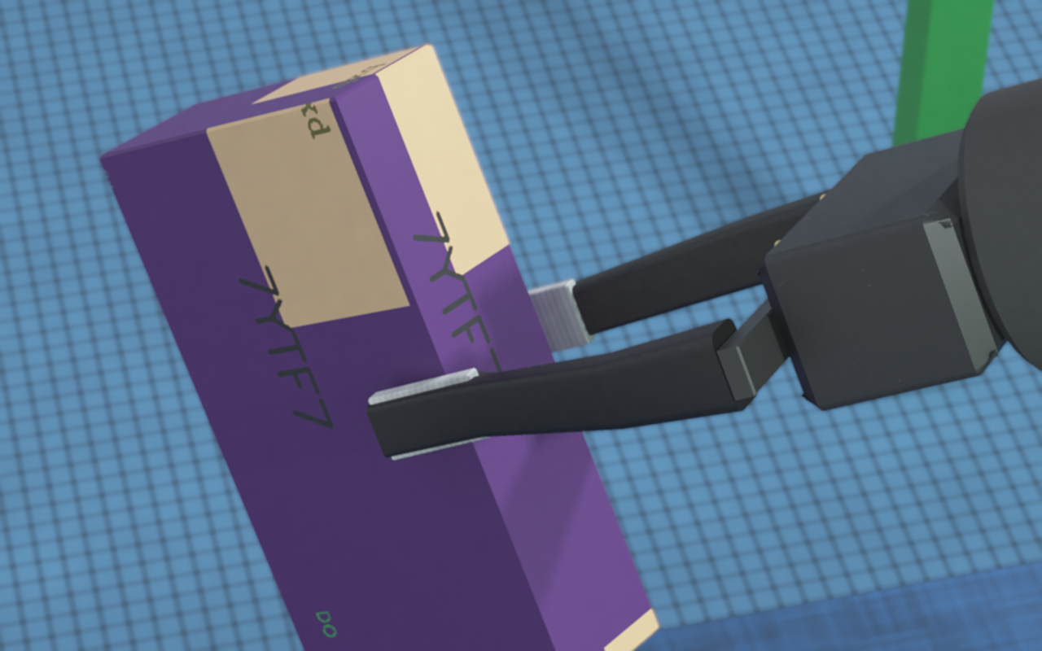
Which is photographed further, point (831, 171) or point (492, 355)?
point (831, 171)

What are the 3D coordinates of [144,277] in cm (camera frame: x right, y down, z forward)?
(-27.2, -3.5, 245.5)

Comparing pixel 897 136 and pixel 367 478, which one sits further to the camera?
pixel 897 136

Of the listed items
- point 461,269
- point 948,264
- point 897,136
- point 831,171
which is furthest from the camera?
point 831,171

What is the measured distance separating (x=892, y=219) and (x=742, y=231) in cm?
10.9

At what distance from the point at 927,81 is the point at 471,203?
1.36 meters

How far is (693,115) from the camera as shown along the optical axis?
8.495ft

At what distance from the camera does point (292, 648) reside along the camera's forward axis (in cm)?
220.3

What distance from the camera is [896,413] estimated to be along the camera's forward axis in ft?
7.75

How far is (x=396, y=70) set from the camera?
85.5 centimetres

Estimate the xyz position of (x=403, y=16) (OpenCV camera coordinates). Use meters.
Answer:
(-0.092, -0.243, 2.673)

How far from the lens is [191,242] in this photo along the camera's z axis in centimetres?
88.9

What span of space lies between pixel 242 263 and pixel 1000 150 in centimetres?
21.0

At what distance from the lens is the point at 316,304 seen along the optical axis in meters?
0.87

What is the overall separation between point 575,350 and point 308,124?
61.49 inches

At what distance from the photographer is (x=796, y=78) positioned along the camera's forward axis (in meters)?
2.62

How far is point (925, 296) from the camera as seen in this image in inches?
30.74

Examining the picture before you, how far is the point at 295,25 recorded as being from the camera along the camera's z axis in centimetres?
266.4

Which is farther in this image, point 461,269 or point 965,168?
point 461,269

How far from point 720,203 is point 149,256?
5.369 ft

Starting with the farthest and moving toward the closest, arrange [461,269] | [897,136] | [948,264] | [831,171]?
[831,171] → [897,136] → [461,269] → [948,264]

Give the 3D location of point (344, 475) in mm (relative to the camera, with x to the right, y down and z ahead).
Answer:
(-46, 39, 890)

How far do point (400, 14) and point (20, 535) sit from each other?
60.6 centimetres
